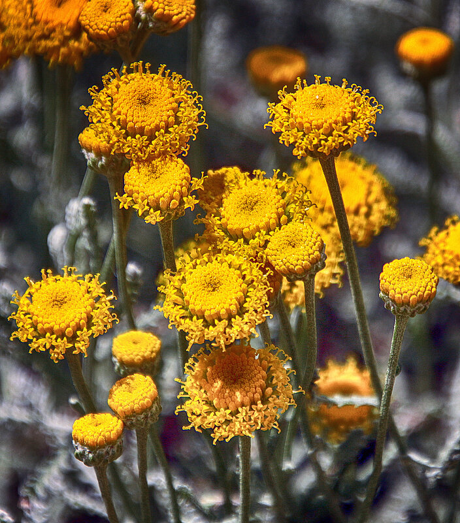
Do you know how wide the yellow flower head near (146, 111) is?
1.5 cm.
How far from the camera would you say the tall flower stem near (385, 412) is?
12.3 cm.
What's the 3D distance the tall flower stem near (385, 412) to the yellow flower head near (146, 111)?
5.1 cm.
please estimate depth for the yellow flower head near (146, 111)
11.7 cm.
